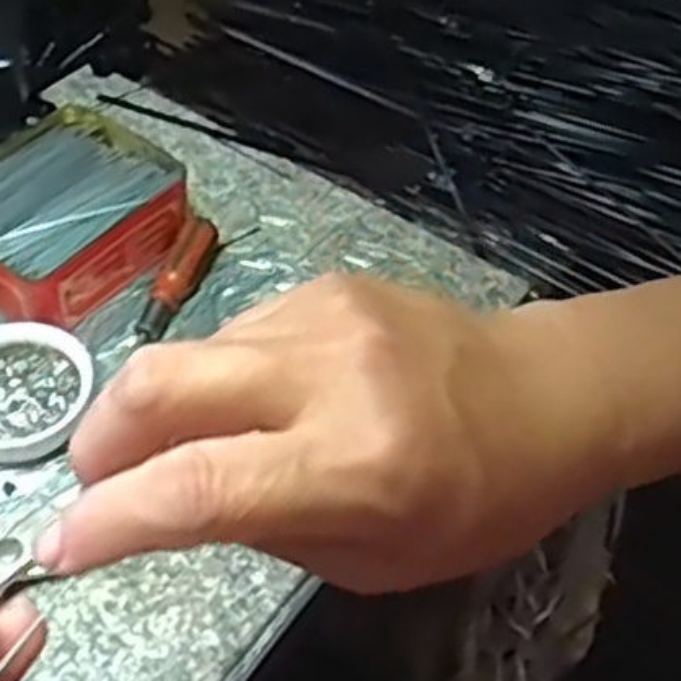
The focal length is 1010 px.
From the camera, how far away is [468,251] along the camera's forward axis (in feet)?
2.018

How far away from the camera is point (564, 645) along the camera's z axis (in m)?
1.030

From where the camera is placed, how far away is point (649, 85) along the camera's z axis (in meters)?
0.618

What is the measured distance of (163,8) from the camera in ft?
2.630

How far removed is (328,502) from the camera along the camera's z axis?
20.7 centimetres

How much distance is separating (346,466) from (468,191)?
0.461 meters

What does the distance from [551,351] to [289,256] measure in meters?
0.347

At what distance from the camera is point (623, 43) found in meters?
0.624

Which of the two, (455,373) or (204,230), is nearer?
(455,373)

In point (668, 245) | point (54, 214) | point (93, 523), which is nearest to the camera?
point (93, 523)

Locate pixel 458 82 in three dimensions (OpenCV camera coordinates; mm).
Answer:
(78, -171, 663)

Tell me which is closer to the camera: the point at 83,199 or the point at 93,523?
the point at 93,523

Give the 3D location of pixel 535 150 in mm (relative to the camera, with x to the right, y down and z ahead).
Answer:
(124, -121, 642)

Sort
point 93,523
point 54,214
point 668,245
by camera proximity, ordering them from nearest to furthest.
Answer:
point 93,523, point 54,214, point 668,245

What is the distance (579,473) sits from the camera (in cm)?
24.8

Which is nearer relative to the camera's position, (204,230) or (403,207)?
(204,230)

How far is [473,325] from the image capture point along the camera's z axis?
250 mm

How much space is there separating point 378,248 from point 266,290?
0.250 ft

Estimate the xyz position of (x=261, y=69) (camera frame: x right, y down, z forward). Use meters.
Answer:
(-0.056, -0.194, 0.711)

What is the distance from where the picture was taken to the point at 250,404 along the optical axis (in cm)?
21.5

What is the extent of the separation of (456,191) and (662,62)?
0.146 m

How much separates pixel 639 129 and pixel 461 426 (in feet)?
1.486

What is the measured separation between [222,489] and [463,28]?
52.8cm
